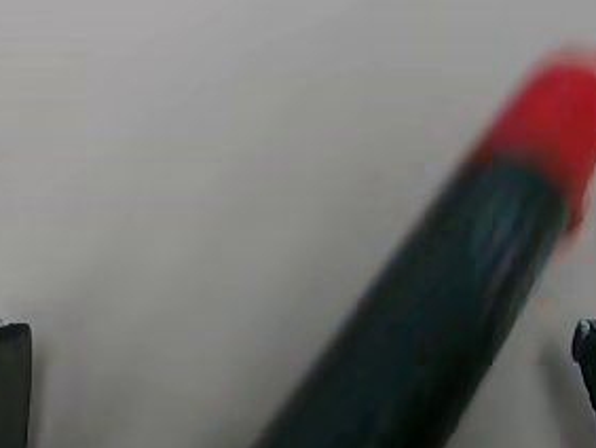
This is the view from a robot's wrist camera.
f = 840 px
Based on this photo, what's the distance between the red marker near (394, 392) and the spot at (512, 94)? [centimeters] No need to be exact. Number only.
6
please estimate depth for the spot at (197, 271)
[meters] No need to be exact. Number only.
0.11
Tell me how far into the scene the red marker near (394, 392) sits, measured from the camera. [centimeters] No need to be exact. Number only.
9
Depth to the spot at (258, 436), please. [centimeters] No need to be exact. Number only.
10
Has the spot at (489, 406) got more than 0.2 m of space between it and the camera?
no
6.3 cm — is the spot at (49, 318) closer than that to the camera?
no
